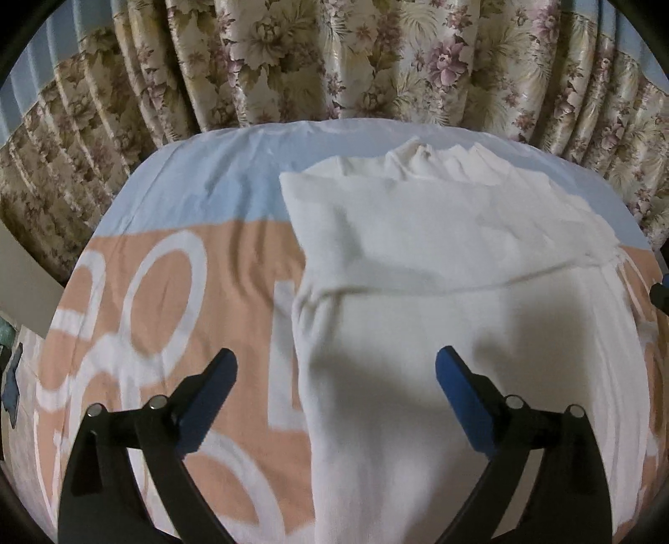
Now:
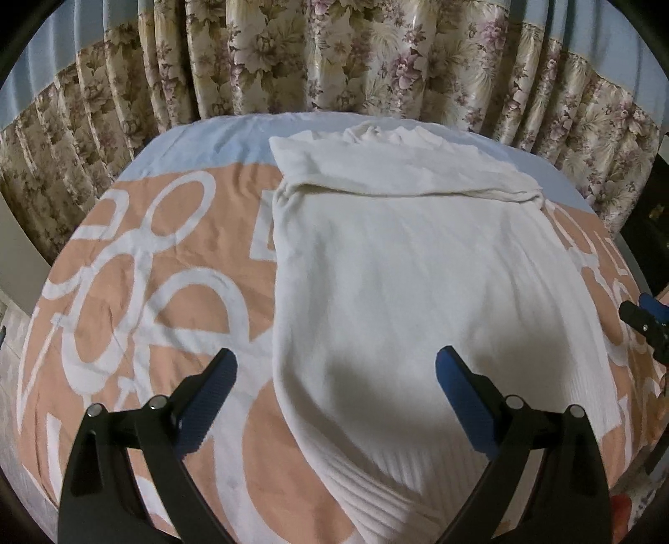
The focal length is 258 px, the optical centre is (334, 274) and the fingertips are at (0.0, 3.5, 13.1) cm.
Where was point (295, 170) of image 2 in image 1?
[324, 256]
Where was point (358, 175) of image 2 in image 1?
[417, 255]
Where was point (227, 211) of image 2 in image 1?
[225, 325]
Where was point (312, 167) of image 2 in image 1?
[349, 244]
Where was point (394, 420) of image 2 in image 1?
out of view
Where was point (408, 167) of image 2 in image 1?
[481, 228]
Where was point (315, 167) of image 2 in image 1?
[354, 241]
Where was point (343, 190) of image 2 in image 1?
[399, 290]
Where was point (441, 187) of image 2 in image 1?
[527, 267]
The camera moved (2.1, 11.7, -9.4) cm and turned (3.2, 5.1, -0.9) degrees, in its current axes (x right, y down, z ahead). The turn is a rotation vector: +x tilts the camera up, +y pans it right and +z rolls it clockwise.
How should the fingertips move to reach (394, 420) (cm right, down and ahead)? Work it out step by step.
Match in image 1: out of view, so can't triangulate
Depth ≈ 14.4 cm
Right of the camera ≈ 3.8 cm
Down from the camera ≈ 9.4 cm
From the fingertips = (right, down, depth) - fingertips = (3.8, 9.4, 14.4) - (0.0, 3.5, 13.1) = (3.8, 5.9, 1.3) cm
If I closed now, would that point be between the fingertips? no
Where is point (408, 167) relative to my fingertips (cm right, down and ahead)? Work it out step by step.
Match in image 1: (481, 228)
Lens distortion: too large to triangulate
Depth ≈ 30.8 cm
Right of the camera ≈ 9.7 cm
Down from the camera ≈ -14.1 cm
From the fingertips = (right, down, depth) - fingertips = (9.7, -14.1, 30.8) - (0.0, 3.5, 13.1) = (9.7, -17.6, 17.7) cm
If I closed now, would that point be between the fingertips? no
